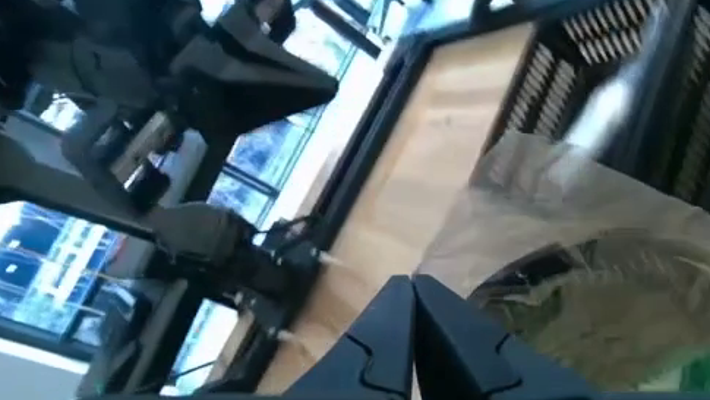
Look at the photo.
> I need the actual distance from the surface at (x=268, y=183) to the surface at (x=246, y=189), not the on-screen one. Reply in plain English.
The vector from the surface at (x=268, y=183) to the surface at (x=246, y=189) has a length of 16.8 centimeters.
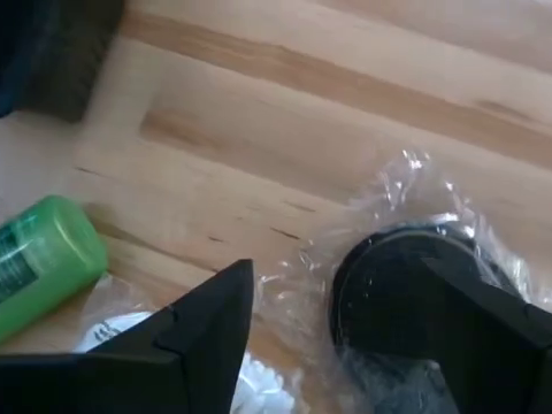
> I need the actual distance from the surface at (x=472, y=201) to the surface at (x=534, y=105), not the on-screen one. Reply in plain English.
The vector from the surface at (x=472, y=201) to the surface at (x=534, y=105) has a length of 5.3 centimeters.
